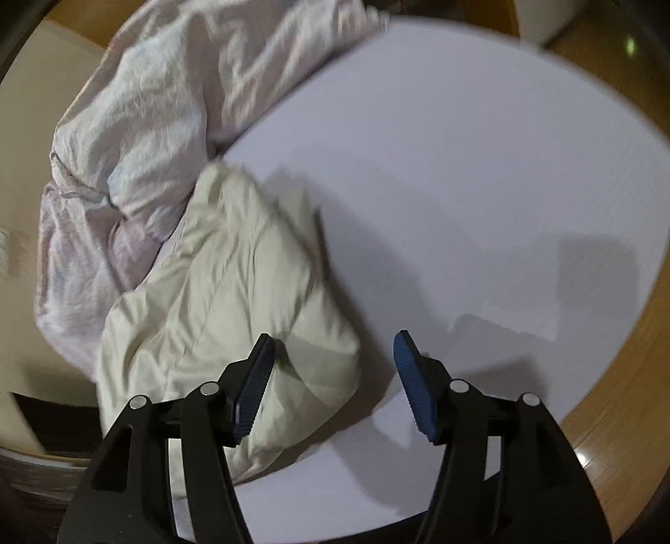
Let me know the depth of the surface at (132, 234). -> about 39.0 cm
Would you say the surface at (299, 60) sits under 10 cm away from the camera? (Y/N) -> N
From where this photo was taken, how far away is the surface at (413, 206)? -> about 18.7 cm
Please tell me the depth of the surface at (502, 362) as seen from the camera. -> about 13.2 cm
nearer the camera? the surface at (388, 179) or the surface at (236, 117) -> the surface at (388, 179)
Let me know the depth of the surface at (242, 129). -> about 35.0 cm
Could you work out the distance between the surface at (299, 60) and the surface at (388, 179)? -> about 27.5 cm
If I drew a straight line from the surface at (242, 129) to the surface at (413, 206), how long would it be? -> about 32.4 cm
